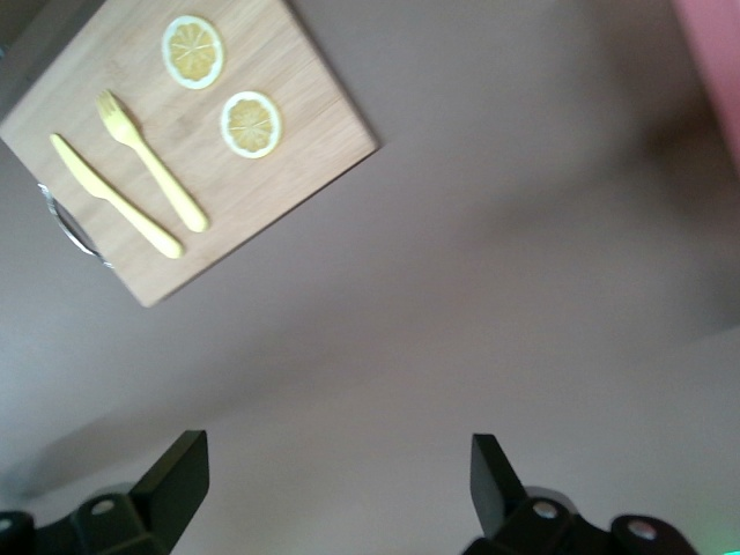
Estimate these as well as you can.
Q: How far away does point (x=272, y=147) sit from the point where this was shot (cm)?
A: Point (x=272, y=147) sits about 42.1 cm away.
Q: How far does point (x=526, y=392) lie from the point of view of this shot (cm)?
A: Maybe 48.6 cm.
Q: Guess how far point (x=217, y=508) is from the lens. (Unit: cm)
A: Point (x=217, y=508) sits about 65.5 cm away.
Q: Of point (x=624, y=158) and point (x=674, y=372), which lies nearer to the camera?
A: Point (x=624, y=158) sits closer.
